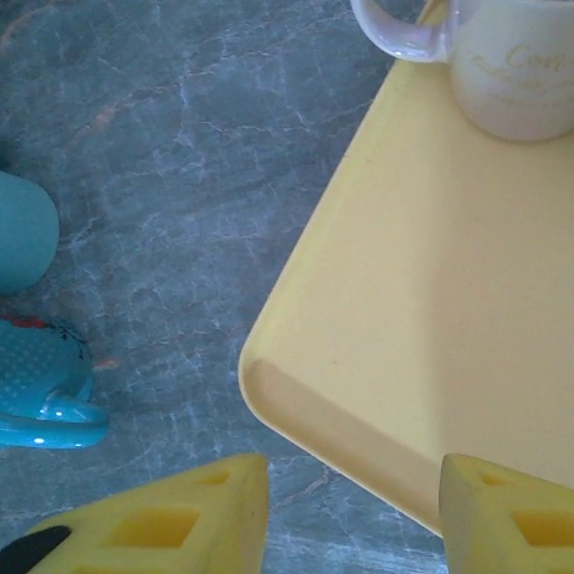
**Question:** Fingertips to the pale blue cup located at (21, 369), what's the distance? Tell me briefly.
**Answer:** 25.7 cm from the fingertips.

**Question:** Distance, please: fingertips to the yellow tray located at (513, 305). Tell me briefly.
**Answer:** approx 18.9 cm

**Question:** What is the current distance between the fingertips and the mug located at (536, 65)? Tell me briefly.
**Answer:** 17.0 cm from the fingertips.

